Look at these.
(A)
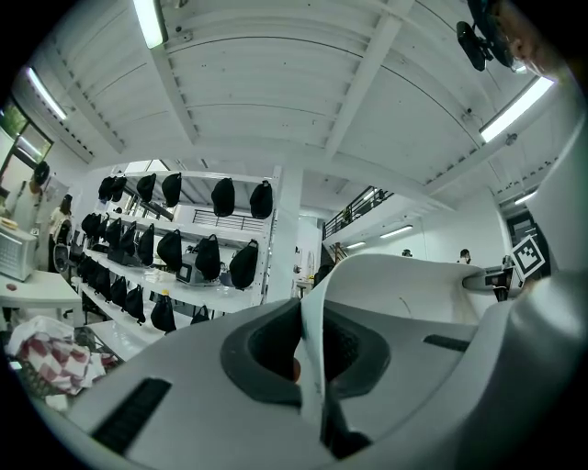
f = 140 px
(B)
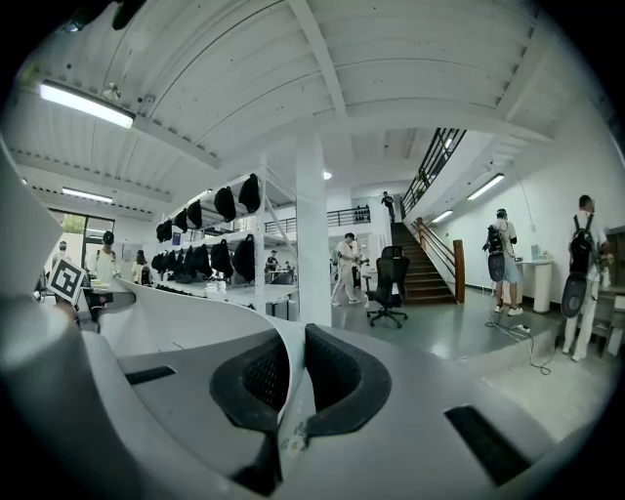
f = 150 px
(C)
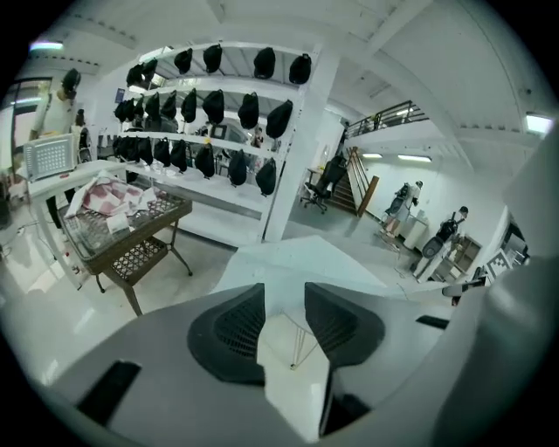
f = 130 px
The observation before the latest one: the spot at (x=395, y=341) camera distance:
1.40 m.
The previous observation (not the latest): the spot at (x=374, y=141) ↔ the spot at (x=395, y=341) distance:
5.96 m.
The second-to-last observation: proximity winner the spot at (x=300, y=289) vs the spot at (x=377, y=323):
The spot at (x=300, y=289).
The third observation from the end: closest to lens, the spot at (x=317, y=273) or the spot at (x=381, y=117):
The spot at (x=381, y=117).
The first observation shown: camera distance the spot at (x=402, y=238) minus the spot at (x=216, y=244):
2.89 m.
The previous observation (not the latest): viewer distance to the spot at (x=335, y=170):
5.43 m.
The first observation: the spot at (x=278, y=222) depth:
1.34 m.
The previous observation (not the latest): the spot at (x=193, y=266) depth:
0.96 m.
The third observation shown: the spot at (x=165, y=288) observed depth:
0.73 m.
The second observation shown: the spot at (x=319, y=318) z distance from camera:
1.15 m.
